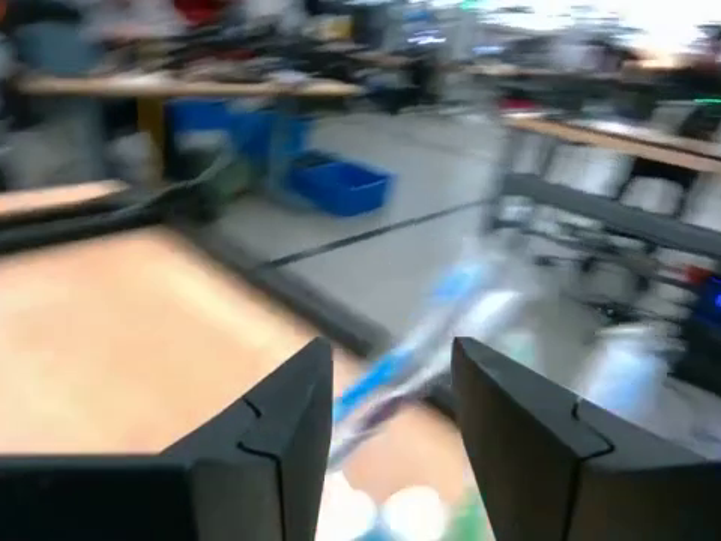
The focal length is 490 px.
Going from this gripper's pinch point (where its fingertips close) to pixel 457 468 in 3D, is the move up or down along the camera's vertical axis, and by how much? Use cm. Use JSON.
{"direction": "down", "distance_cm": 12.2}

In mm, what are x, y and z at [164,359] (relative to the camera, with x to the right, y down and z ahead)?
(-163, 74, 396)

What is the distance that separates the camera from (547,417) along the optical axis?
6.9 cm

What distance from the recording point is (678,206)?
8.018ft

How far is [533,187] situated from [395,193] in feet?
4.447

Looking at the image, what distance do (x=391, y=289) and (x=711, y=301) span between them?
131.5 cm

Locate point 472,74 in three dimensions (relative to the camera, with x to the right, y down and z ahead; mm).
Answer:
(1216, -2143, 5341)

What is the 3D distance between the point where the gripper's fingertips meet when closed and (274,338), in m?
0.350

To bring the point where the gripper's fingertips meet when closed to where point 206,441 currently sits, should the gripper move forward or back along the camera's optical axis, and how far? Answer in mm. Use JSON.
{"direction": "back", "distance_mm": 49}

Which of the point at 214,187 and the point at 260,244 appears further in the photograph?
the point at 214,187

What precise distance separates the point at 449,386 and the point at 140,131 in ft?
7.900

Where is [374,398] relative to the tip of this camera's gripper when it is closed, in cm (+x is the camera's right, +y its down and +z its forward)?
(0.1, 5.1, 15.5)

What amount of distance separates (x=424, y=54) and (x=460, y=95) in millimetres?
594

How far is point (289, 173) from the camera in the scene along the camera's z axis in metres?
3.172

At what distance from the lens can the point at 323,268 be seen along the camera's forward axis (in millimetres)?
2435

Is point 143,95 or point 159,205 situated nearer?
point 159,205

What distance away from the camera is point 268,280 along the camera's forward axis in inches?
19.74

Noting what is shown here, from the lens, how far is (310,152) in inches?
135.46

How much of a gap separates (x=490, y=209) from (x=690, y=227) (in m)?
0.917

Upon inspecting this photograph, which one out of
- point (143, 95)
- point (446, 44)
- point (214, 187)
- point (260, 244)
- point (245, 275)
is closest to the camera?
point (245, 275)

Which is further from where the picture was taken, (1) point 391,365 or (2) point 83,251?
(2) point 83,251

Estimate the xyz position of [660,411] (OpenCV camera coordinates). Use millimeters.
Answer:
(1120, 526, 1839)

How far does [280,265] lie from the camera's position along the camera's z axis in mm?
2398

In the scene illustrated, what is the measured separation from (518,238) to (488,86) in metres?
2.906

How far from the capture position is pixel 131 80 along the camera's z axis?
6.534 ft

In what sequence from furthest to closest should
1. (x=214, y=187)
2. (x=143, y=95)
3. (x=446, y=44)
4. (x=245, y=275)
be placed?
(x=446, y=44) → (x=214, y=187) → (x=143, y=95) → (x=245, y=275)

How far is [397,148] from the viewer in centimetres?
493.1
